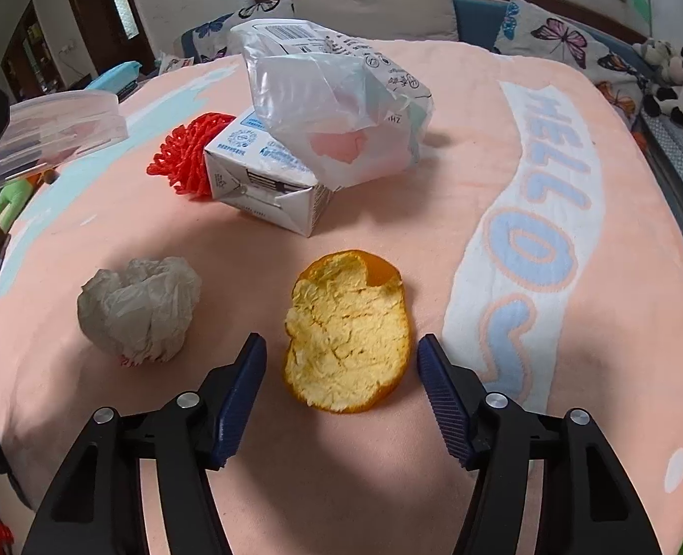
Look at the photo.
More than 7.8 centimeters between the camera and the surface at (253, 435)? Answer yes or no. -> Yes
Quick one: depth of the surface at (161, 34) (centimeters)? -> About 115.5 centimeters.
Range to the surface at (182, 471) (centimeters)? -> 5.0 centimeters from the camera.
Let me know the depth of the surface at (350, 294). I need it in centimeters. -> I'd say 12.6 centimeters.
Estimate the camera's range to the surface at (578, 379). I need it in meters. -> About 0.102 meters from the camera.
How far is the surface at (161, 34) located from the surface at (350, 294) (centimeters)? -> Best guess: 210.1 centimeters.
